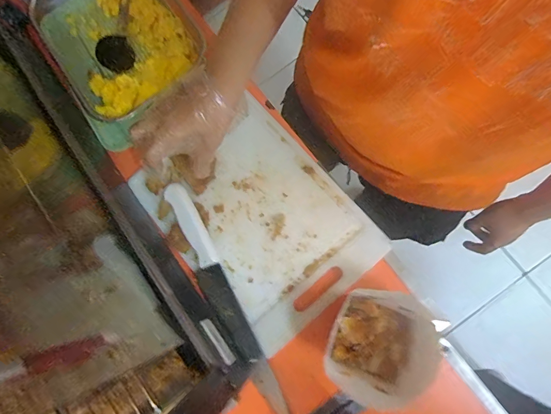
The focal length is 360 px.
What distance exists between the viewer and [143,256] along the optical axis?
0.560 meters

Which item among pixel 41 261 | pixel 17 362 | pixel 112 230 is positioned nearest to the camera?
pixel 17 362

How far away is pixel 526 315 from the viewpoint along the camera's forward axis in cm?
86.2

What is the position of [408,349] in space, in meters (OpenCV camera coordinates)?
(0.175, 0.186, 0.475)

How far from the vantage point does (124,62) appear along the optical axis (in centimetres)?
61.9

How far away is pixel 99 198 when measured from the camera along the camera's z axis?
57.1 centimetres

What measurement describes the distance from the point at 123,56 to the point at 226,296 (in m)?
0.440

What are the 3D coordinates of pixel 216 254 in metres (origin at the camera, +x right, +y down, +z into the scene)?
(-0.088, 0.070, 0.537)

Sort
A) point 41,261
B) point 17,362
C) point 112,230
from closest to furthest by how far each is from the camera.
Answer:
point 17,362 → point 41,261 → point 112,230

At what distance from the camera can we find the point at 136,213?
0.574 m

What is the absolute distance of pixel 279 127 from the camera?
56.7 cm

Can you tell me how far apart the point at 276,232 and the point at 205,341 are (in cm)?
18.1

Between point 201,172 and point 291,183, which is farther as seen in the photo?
point 291,183

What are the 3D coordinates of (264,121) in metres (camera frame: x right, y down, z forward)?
(-0.017, -0.134, 0.566)

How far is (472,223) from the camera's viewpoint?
2.103 ft

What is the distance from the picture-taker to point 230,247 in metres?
0.541

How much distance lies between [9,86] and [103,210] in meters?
0.255

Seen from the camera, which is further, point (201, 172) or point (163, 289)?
point (163, 289)

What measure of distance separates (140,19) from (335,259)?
51.5cm

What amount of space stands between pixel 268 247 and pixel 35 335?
0.333 meters

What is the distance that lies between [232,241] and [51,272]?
260mm

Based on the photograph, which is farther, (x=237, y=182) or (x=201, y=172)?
(x=237, y=182)

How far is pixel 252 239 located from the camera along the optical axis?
542 millimetres
